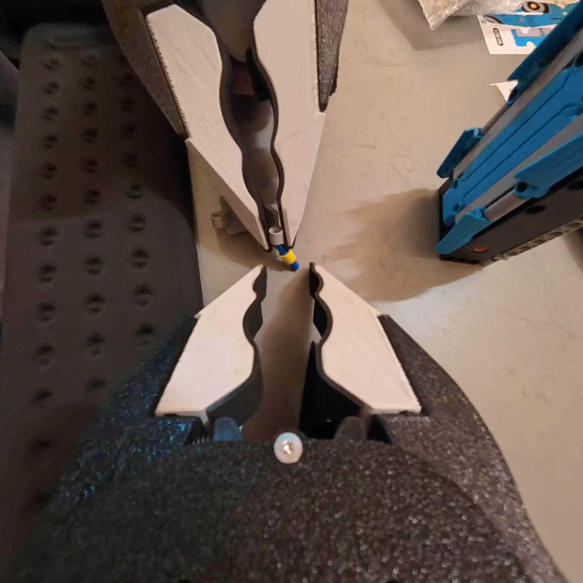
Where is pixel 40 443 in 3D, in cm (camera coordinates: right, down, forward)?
(-11.4, 6.9, 11.1)

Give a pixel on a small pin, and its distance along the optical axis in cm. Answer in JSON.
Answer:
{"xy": [287, 257], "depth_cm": 14.6}

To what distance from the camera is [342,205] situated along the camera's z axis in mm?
171

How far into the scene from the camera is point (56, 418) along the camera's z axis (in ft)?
0.37

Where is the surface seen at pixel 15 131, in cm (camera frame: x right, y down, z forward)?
(-17.0, -9.9, 15.1)

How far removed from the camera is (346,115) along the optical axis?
19.0 cm

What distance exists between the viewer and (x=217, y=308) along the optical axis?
98 mm

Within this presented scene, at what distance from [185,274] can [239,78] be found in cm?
11.6

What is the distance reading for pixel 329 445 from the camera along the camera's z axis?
2.04 inches

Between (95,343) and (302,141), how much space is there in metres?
0.14

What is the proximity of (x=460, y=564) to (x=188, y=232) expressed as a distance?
0.17m

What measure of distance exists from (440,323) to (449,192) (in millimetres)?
81

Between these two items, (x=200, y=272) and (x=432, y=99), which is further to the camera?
(x=432, y=99)

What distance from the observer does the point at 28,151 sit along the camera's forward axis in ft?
0.48

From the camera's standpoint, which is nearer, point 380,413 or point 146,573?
point 146,573

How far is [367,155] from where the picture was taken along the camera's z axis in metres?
0.18

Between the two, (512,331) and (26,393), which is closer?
(26,393)

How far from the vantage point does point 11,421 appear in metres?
0.11
